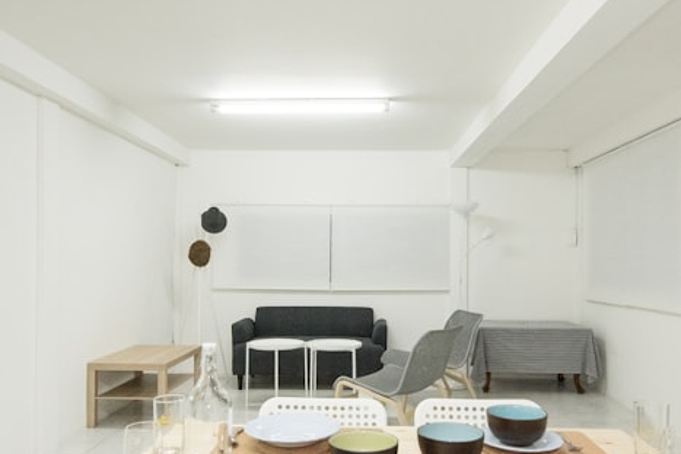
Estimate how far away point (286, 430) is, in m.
1.613
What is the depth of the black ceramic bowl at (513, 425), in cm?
152.3
